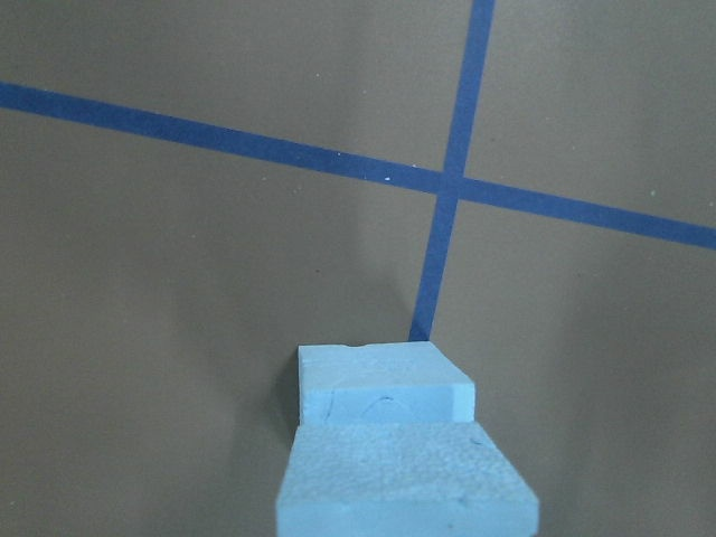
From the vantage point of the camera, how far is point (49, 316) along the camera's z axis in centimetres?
21.7

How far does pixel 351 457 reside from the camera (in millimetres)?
130

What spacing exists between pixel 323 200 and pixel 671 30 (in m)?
0.179

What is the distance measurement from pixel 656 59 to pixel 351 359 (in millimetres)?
196

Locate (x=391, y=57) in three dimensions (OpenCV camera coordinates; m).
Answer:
(0.014, -0.091, 0.223)

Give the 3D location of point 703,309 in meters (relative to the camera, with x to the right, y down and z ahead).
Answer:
(0.173, 0.019, 0.260)

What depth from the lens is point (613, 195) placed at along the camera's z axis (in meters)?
0.245

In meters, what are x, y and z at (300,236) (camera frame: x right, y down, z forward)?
(-0.025, -0.015, 0.227)

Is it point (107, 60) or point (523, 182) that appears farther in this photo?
point (523, 182)

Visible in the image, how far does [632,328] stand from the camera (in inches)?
10.07

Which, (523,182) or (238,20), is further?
(523,182)

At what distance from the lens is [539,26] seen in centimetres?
23.0

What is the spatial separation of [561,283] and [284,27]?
0.169 meters

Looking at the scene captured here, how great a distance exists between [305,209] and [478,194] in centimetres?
7.8

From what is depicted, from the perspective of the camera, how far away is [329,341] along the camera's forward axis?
236 millimetres

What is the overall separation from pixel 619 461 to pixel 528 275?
0.361 ft

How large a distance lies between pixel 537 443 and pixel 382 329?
0.324 feet

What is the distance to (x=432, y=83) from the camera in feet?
0.744

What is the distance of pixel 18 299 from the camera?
0.704 ft

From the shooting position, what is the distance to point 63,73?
0.206m

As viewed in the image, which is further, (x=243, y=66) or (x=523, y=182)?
(x=523, y=182)
